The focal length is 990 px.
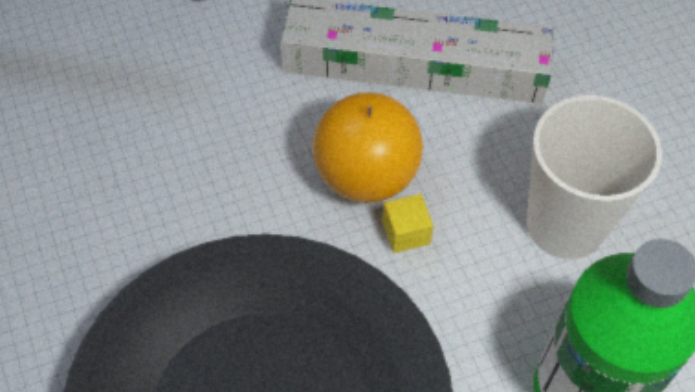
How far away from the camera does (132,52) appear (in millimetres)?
723

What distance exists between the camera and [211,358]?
591 millimetres

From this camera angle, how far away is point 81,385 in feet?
1.854

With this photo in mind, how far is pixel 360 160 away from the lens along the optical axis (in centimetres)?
60.7
